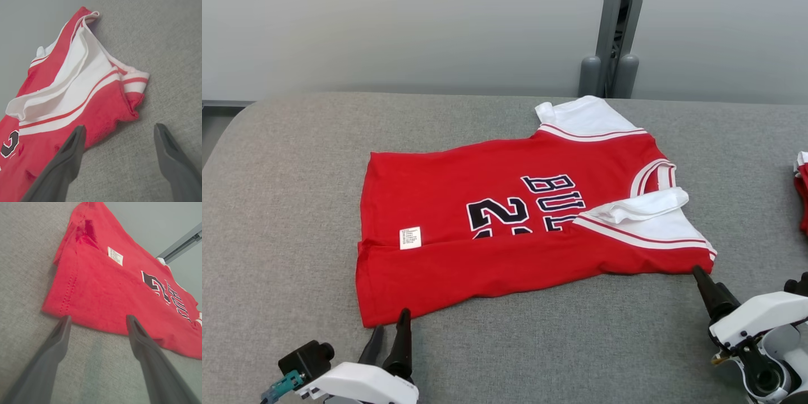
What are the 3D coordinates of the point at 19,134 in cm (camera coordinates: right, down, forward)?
(-9.7, 4.1, 20.8)

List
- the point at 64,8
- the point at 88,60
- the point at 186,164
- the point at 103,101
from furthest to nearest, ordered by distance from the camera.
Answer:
the point at 64,8 > the point at 88,60 > the point at 103,101 > the point at 186,164

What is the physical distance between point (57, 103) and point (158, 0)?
0.13 m

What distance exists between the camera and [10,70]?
0.76 m

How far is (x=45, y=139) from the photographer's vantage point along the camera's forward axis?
173 millimetres

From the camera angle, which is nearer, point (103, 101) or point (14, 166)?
point (103, 101)

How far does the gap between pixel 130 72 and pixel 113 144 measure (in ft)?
0.19

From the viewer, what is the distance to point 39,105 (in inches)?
7.14

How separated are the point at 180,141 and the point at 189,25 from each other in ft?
0.26

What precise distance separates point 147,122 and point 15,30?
67.3cm

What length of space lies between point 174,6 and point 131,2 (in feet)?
0.22

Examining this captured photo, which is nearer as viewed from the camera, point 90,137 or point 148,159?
point 148,159

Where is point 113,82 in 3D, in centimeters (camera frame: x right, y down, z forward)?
(0.9, -1.4, 12.8)

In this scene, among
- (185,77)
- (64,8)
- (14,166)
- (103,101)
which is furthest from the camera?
(64,8)

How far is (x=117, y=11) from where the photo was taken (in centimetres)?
19.6

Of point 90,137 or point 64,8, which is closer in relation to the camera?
point 90,137

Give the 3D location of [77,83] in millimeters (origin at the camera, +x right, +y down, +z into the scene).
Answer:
(-22, -16, 167)

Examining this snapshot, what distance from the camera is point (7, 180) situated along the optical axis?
21.7cm

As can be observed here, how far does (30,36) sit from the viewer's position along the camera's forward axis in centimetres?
65.7

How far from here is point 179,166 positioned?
6.7 centimetres

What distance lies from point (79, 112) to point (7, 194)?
0.492 ft

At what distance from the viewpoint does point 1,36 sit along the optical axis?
0.65 meters

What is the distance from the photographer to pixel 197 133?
0.08m
